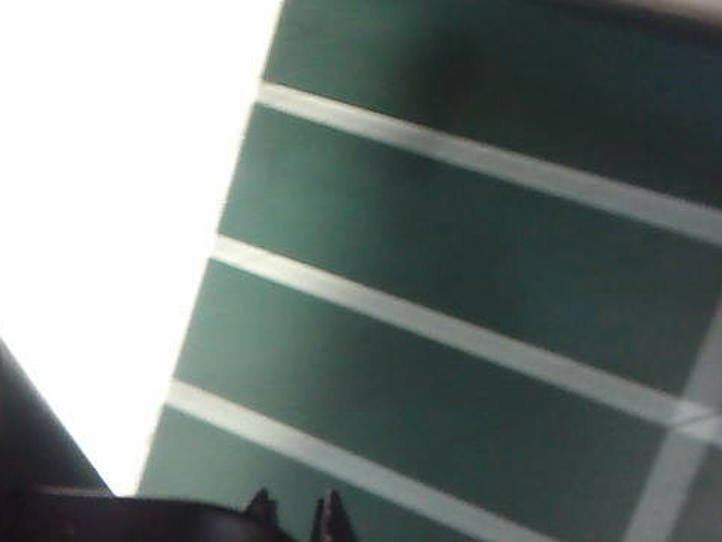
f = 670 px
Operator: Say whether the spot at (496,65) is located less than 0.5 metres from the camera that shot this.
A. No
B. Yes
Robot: B
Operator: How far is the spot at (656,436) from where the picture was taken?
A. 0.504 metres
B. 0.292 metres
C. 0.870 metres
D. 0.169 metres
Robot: B
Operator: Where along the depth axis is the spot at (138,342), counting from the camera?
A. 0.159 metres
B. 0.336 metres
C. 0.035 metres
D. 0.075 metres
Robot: B
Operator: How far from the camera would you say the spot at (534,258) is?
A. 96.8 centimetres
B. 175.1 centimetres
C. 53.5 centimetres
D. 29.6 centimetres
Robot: D
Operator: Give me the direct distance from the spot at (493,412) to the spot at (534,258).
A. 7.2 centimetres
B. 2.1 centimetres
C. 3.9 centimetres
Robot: A
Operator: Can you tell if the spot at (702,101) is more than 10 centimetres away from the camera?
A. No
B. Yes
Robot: B
